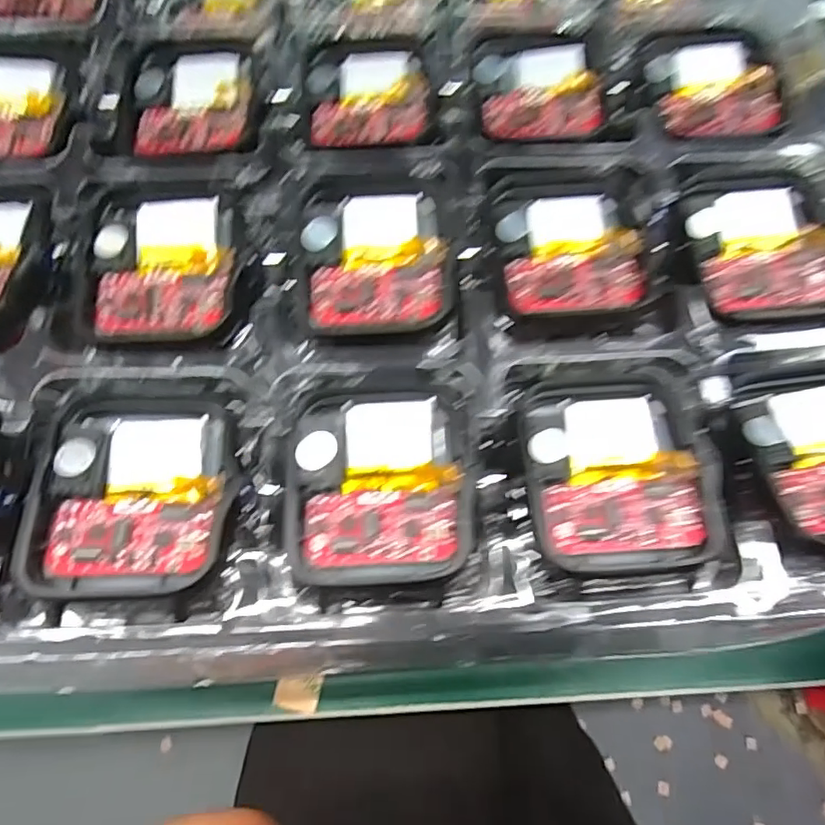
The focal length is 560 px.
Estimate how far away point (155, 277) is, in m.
0.133
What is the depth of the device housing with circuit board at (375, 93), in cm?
15.7
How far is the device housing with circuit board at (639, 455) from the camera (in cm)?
12.0
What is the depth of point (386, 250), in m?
0.133
